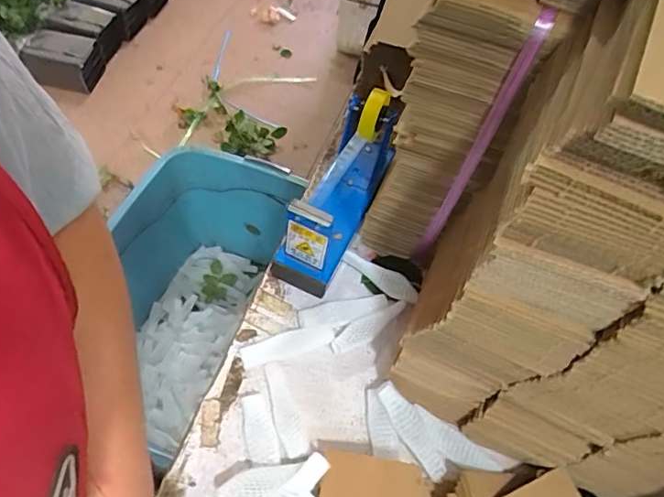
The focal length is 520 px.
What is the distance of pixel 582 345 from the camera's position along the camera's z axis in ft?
1.050

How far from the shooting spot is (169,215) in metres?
1.441

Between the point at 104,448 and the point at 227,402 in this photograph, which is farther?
the point at 227,402

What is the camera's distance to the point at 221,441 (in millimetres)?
451

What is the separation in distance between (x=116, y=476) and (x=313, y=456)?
177 mm

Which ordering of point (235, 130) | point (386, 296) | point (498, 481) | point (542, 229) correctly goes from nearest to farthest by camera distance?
point (542, 229) → point (498, 481) → point (386, 296) → point (235, 130)

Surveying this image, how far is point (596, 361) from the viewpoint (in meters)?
0.323

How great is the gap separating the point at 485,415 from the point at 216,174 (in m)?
1.005

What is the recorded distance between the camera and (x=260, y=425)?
17.99 inches

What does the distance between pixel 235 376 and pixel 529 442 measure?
0.849ft

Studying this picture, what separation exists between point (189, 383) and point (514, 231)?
1105 mm

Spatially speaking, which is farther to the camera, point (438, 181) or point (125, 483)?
point (438, 181)

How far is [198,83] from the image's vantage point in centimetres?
199.9

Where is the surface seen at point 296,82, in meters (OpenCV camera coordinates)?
(-0.144, -0.664, 2.081)

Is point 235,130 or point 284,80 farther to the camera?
point 284,80

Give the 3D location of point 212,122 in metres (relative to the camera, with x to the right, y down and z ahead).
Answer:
(-0.441, -0.464, 1.893)

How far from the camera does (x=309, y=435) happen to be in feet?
1.516

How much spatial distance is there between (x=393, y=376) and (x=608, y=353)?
18.4 cm

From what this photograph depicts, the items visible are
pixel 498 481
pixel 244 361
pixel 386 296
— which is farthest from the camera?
pixel 386 296

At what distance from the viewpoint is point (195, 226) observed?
1.456 m

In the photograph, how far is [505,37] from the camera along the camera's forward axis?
13.46 inches

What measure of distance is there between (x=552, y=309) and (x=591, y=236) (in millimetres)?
69

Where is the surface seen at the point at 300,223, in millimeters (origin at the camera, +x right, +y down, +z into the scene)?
(-28, -22, 463)
